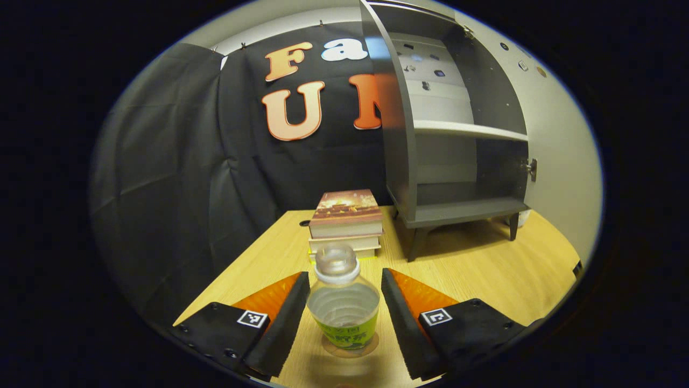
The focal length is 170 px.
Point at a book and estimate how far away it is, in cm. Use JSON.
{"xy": [347, 216], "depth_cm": 41.5}
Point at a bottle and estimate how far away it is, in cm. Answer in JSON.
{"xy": [331, 302], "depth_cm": 10.4}
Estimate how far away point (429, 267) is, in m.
0.34
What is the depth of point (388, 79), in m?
0.30
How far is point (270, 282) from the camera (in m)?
0.35
